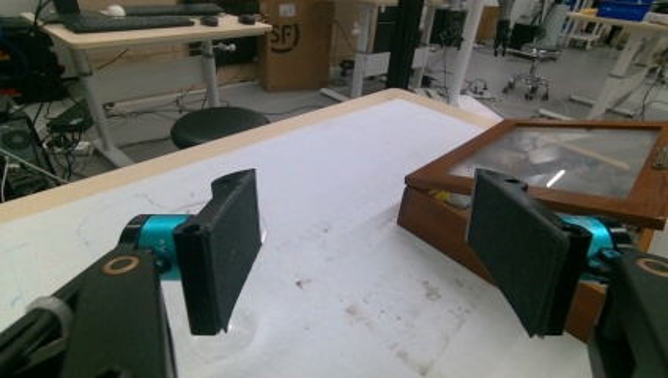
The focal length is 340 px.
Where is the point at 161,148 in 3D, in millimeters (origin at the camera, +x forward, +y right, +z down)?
(1815, -920, -214)

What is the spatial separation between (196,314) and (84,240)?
0.321 m

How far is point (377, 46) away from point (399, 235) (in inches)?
93.67

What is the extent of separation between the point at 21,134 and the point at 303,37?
179.5 centimetres

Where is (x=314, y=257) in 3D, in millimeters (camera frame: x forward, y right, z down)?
(327, -19, 65)

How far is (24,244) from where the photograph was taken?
0.312 metres

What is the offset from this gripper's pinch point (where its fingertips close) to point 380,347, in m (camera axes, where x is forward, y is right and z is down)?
(0.144, 0.025, 0.117)

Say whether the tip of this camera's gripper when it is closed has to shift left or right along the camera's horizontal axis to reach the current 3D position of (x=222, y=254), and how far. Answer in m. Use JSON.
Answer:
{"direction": "left", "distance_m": 0.036}

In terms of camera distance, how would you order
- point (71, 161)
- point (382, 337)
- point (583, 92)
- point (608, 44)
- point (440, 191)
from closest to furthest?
point (382, 337) < point (440, 191) < point (71, 161) < point (583, 92) < point (608, 44)

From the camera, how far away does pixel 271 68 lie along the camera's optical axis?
2.520 meters

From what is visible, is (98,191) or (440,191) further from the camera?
(98,191)

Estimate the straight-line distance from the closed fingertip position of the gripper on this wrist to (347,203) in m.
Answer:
0.292

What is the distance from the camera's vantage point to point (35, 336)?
5.8cm

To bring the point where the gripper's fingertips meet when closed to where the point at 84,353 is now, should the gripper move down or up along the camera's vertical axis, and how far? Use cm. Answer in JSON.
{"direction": "down", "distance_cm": 2.1}

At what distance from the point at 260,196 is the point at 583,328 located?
330 mm

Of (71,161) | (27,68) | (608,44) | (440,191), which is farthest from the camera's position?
(608,44)

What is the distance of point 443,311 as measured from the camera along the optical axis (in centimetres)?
28.7

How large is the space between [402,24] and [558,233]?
1.603m

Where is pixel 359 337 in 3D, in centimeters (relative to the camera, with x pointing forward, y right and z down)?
(26.1, 2.0, 11.4)

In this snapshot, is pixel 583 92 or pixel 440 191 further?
pixel 583 92

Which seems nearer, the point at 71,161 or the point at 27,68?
the point at 71,161

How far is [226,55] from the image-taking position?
2490mm

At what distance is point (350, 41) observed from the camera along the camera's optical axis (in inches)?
108.12

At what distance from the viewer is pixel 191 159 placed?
0.461m

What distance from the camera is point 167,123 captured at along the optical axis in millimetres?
2076

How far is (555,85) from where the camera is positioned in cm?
335.8

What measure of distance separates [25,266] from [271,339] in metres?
0.227
